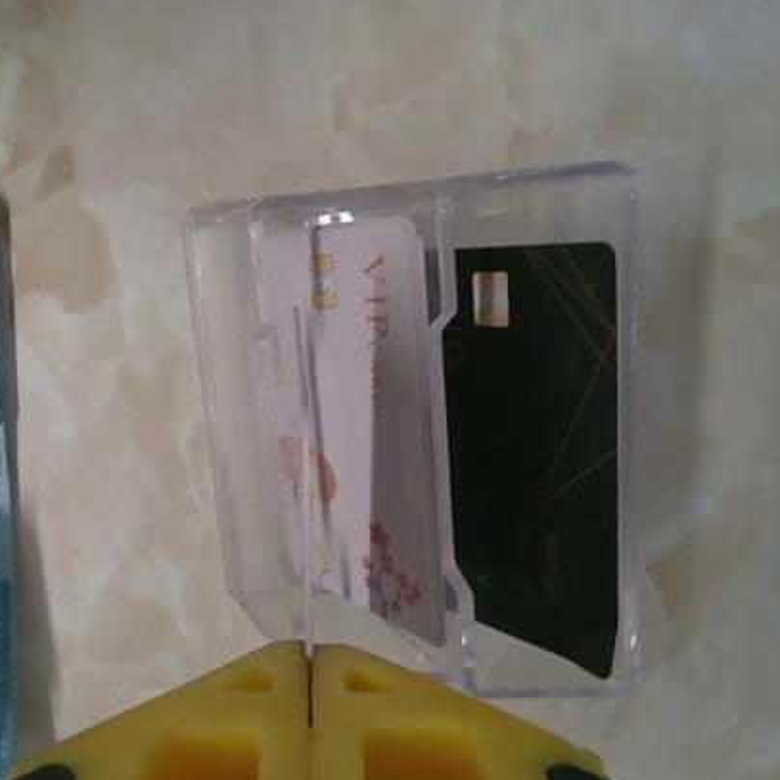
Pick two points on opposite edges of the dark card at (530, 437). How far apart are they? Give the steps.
Actual size ≈ 8.3 cm
Edge pixels: (529, 248), (532, 643)
Apparent size = √((532 − 529)² + (643 − 248)²) = 395 px
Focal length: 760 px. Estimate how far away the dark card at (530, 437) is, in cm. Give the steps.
Depth = focal length × actual size ÷ apparent size = 760 × 8.3 ÷ 395 = 16.0 cm
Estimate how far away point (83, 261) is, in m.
0.186
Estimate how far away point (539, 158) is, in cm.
18.8
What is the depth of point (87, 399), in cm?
19.3
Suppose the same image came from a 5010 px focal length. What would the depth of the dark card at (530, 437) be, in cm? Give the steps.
Depth = focal length × actual size ÷ apparent size = 5010 × 8.3 ÷ 395 = 105.3 cm
